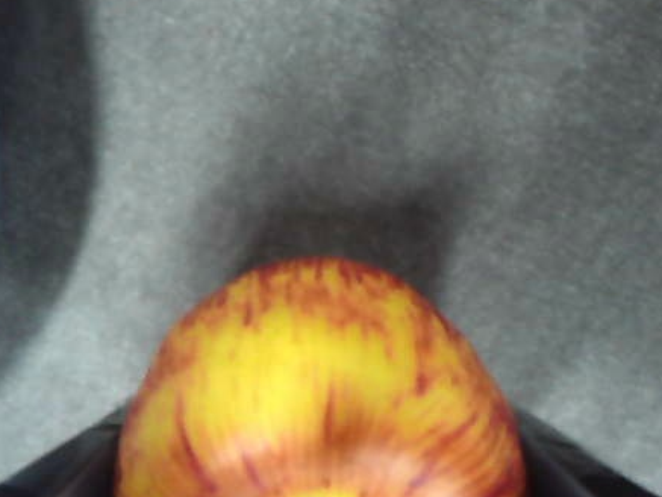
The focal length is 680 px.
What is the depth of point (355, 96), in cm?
14.7
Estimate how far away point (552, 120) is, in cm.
14.8
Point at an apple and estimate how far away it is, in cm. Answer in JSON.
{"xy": [318, 443], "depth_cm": 8.8}
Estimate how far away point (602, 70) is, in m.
0.145
